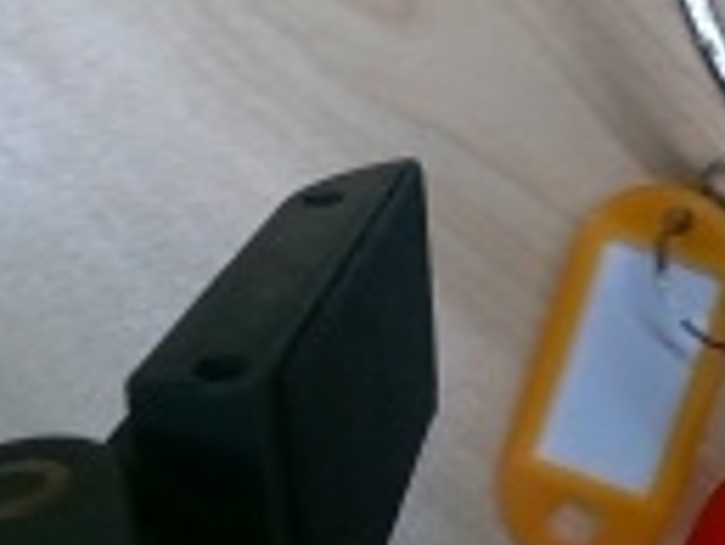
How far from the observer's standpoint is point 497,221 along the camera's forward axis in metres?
0.15

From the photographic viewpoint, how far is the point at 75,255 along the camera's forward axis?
0.16 m

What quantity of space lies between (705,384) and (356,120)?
5.1 cm

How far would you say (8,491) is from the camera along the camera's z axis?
0.07 m

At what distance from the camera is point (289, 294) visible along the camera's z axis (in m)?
0.08

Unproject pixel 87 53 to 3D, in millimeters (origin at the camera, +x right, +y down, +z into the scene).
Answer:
(-31, -26, 153)

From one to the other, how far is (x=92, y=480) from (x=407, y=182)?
0.116ft

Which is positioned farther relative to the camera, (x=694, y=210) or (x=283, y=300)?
(x=694, y=210)

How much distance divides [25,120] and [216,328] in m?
0.08

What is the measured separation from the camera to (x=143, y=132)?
153mm

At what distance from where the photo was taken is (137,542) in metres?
0.07

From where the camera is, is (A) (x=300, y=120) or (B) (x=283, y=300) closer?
(B) (x=283, y=300)

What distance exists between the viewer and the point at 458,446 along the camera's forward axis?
151 mm

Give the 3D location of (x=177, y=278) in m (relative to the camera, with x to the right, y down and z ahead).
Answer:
(-0.021, 0.000, 0.154)

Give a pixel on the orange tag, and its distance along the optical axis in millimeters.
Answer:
(615, 373), 142 millimeters

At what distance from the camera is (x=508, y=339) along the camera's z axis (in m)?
0.15
